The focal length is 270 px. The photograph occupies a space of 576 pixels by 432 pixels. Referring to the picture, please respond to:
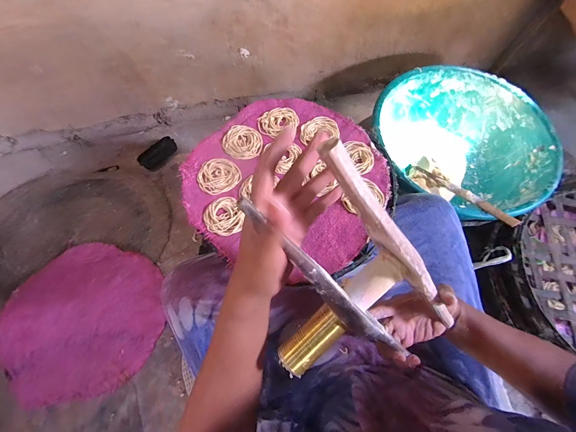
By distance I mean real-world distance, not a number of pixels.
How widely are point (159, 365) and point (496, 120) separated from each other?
3.478 ft

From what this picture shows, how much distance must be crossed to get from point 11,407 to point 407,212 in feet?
2.936

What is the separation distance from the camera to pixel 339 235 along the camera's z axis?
1.424ft

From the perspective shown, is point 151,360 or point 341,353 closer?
point 341,353

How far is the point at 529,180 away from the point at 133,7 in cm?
96.0

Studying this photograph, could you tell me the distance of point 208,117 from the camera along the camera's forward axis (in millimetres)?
817

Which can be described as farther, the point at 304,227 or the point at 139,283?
the point at 139,283

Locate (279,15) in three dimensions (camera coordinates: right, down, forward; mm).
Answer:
(-21, -461, 619)

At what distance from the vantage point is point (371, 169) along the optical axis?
0.488 metres

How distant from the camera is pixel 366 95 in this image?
0.898 m

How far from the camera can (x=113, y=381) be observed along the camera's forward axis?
0.562 meters

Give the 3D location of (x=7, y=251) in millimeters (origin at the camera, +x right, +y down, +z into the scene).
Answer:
(-708, 91, 679)

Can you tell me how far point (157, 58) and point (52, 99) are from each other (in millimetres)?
287

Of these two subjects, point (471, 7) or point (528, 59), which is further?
point (528, 59)

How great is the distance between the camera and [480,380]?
0.410 meters

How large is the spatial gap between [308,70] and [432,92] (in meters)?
0.363

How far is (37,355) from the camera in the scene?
580 mm

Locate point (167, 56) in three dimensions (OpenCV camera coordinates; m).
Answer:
(-0.287, -0.380, 0.640)

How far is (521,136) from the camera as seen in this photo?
713 millimetres

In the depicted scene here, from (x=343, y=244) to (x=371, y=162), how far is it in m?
0.168

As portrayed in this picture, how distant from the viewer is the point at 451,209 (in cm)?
49.5

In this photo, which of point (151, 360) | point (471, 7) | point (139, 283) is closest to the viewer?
point (151, 360)

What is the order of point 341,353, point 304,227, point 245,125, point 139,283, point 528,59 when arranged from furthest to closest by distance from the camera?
1. point 528,59
2. point 139,283
3. point 245,125
4. point 341,353
5. point 304,227
